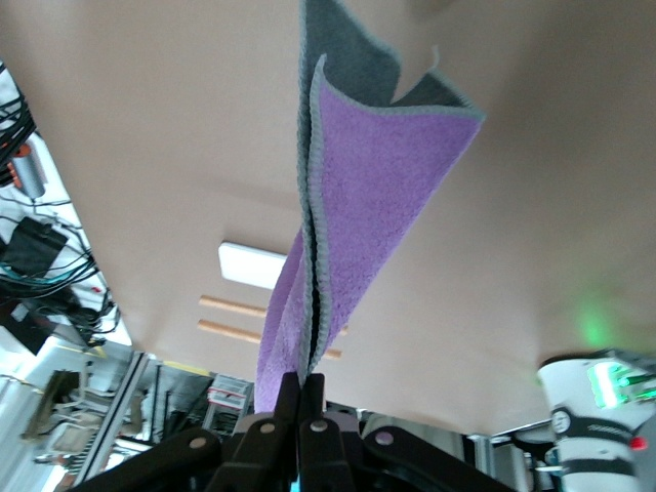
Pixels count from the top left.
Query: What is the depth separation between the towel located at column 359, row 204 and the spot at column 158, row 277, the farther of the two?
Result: About 64.1 cm.
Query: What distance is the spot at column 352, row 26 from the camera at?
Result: About 22.4 cm.
